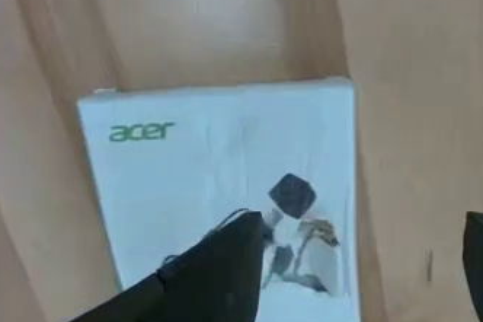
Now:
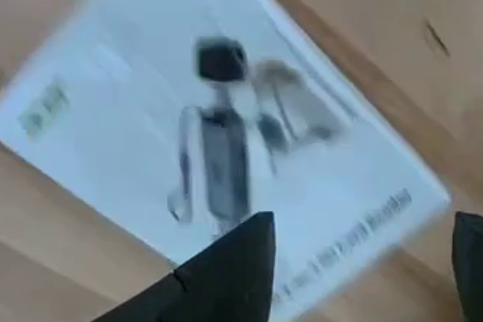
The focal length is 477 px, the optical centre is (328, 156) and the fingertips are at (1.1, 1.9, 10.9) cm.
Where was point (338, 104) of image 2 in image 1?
[343, 274]
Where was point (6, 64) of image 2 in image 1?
[134, 73]
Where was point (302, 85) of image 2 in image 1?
[334, 249]
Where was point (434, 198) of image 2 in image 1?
out of view
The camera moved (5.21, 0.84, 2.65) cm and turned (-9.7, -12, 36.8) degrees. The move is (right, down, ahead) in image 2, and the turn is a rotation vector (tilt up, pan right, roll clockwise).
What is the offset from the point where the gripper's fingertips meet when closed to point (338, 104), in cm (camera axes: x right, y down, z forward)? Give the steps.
In image 1: (343, 274)
Lens distortion: small
Corrected for the turn = (343, 274) rotated by (9.7, 12, -36.8) degrees = (482, 135)
Shift in x = 482 - 338 = 144 px
Pixels from centre = 482 - 328 = 154 px
Depth = (focal length * move right - pixels from centre * move ahead) / shift = (477 * 5.21 - 154 * 2.65) / 144 = (2485.17 - 408.1) / 144 = 2077.07 / 144 = 14.4 cm
Right of the camera = (x - centre x) * depth / focal length = (338 - 328) * 14.4 / 477 = 0.3 cm
Down from the camera = (y - centre y) * depth / focal length = (104 - 156) * 14.4 / 477 = -1.6 cm
From the fingertips = (right, down, depth) - fingertips = (0.3, -1.6, 14.4) - (1.1, 1.9, 10.9) = (-0.8, -3.5, 3.5) cm
Between the fingers? no
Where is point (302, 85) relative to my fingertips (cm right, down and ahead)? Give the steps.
In image 1: (334, 249)
Lens distortion: small
Corrected for the turn = (334, 249) rotated by (9.7, 12, -36.8) degrees = (459, 120)
Shift in x = 459 - 302 = 157 px
Pixels from centre = 459 - 328 = 131 px
Depth = (focal length * move right - pixels from centre * move ahead) / shift = (477 * 5.21 - 131 * 2.65) / 157 = (2485.17 - 347.15) / 157 = 2138.02 / 157 = 13.6 cm
Right of the camera = (x - centre x) * depth / focal length = (302 - 328) * 13.6 / 477 = -0.7 cm
Down from the camera = (y - centre y) * depth / focal length = (85 - 156) * 13.6 / 477 = -2.0 cm
From the fingertips = (right, down, depth) - fingertips = (-0.7, -2.0, 13.6) - (1.1, 1.9, 10.9) = (-1.8, -3.9, 2.7) cm
Between the fingers? no
